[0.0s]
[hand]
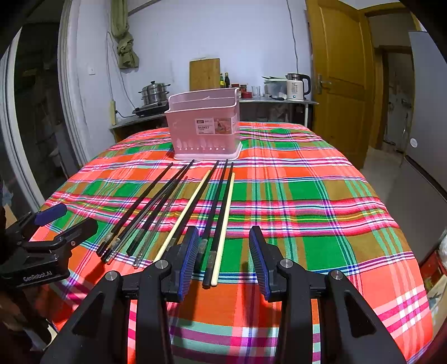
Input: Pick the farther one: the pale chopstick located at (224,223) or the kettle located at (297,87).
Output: The kettle
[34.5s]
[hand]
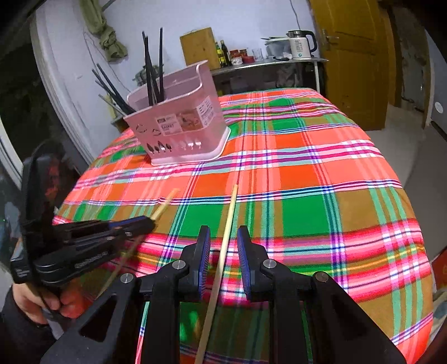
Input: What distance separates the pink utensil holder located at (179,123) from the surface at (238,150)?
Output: About 3.8 inches
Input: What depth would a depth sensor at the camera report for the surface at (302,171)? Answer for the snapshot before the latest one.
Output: About 10.7 inches
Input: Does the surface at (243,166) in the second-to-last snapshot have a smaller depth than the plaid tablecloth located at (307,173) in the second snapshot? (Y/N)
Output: N
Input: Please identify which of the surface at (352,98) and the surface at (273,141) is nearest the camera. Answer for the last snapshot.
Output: The surface at (273,141)
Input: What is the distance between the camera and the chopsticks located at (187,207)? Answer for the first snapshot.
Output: About 8.9 inches
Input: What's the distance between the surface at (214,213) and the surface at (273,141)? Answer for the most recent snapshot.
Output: About 5.7 inches
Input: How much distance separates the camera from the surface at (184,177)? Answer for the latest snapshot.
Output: About 9.7 inches
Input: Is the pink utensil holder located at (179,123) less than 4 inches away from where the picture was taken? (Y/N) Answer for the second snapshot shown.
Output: N
